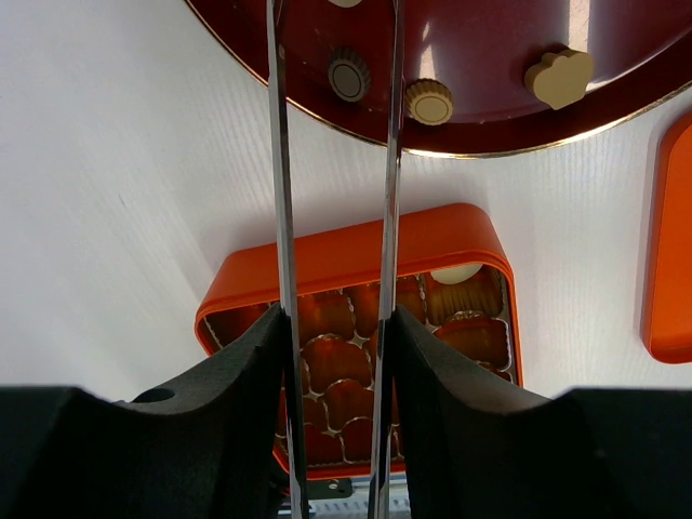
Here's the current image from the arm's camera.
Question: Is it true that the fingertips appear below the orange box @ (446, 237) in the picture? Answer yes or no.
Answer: Yes

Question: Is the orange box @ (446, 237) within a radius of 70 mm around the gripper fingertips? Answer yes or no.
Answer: No

